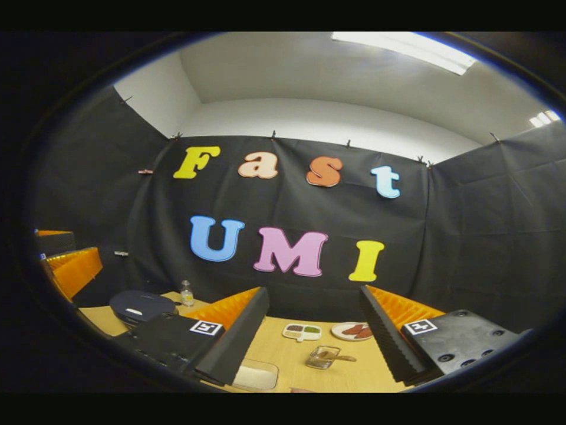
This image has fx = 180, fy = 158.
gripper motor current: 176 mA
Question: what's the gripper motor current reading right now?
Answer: the gripper motor current is 176 mA.

Question: Between point (221, 130) and the bottle at (186, 293), what's the distance?
Answer: approximately 135.9 cm

Question: Please tell me the depth of point (342, 206) as seen from the camera.
Answer: approximately 87.9 cm

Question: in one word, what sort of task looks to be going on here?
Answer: cooking

Question: depth of the bottle at (186, 293)
Answer: approximately 70.3 cm

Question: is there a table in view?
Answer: yes, there's a light wooden table at the bottom of the view.

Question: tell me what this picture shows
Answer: a fisheye view of a gripper's open jaws over a wooden table with some dishes and a small bottle, with black cloth behind it carrying colourful letters that spell fast umi.

Question: What's the camera's distance to the sectioned dish at (301, 331)?
Answer: approximately 64.5 cm

